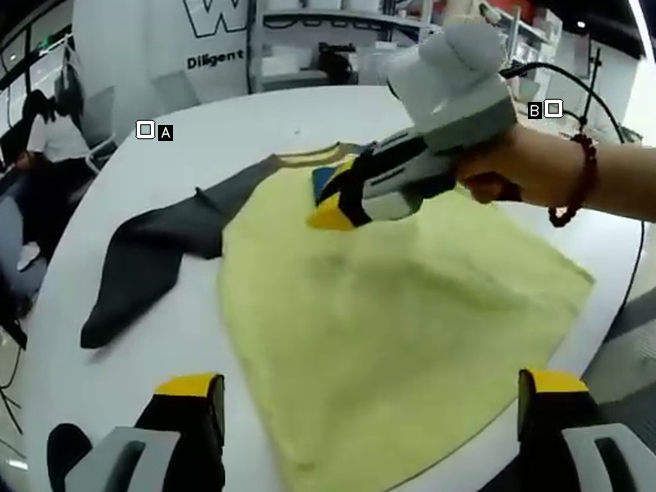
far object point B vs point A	Point B.
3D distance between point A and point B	247cm.
